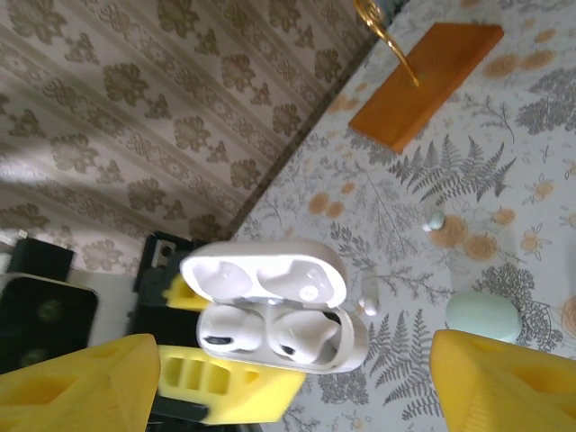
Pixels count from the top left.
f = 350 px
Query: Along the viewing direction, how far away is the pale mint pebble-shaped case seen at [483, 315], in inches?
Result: About 12 in.
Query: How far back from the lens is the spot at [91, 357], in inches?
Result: Approximately 3 in.
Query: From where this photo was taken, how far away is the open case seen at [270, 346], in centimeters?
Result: It's 11 cm away.
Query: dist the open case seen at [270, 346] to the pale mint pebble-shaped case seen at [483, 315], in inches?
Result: That's roughly 10 in.
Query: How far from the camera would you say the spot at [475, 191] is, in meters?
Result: 0.39 m from the camera.
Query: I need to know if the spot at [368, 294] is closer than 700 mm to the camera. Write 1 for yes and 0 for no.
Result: 1
